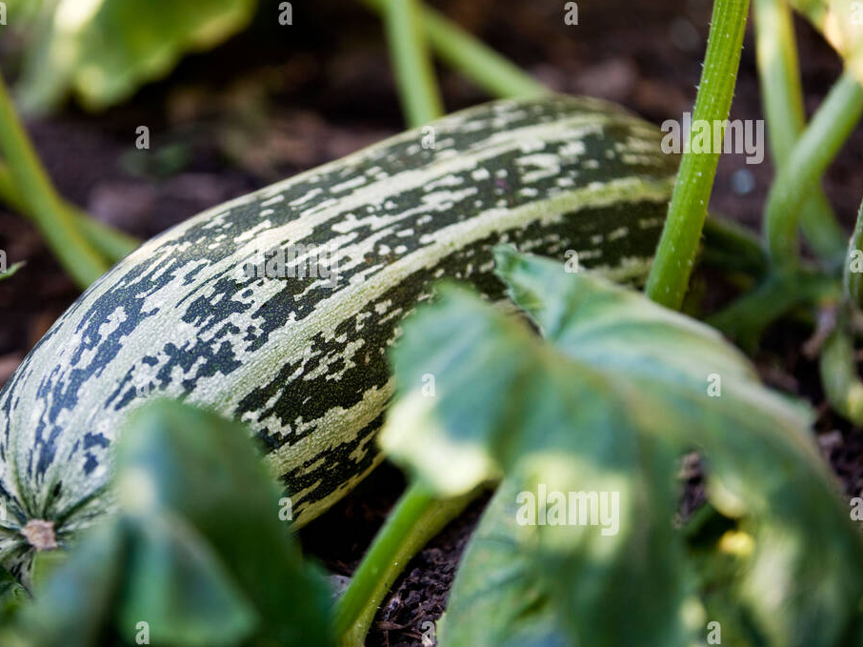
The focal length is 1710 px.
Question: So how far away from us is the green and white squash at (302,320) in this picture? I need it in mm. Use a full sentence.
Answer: The depth at the green and white squash at (302,320) is 602 mm.

